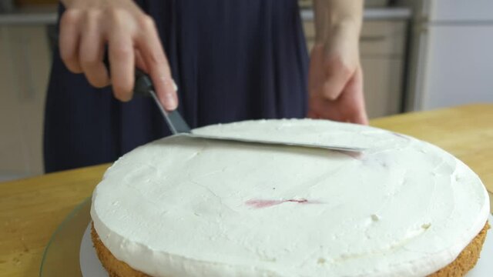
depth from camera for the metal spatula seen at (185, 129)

Its depth is about 67.3 cm.

